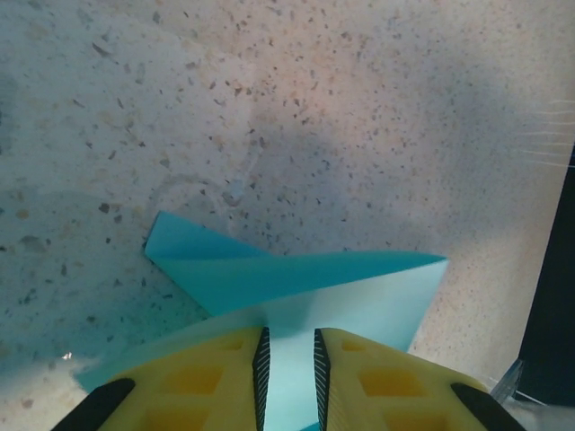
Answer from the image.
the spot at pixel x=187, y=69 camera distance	10 cm
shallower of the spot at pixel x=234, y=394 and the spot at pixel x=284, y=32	The spot at pixel x=234, y=394
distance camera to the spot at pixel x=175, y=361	7 cm
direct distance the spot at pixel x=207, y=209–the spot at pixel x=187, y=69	4 cm
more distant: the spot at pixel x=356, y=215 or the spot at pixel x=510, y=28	The spot at pixel x=510, y=28
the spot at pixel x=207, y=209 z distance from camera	11 cm
